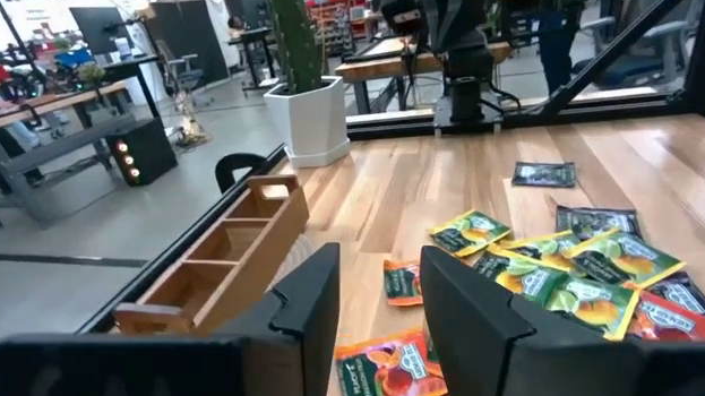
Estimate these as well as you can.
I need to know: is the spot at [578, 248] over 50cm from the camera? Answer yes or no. No
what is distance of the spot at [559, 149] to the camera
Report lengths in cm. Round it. 54cm
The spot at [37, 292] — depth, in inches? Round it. 78in
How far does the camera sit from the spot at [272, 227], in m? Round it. 0.41m
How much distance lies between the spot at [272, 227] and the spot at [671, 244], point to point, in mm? 391mm
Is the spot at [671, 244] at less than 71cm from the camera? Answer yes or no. Yes
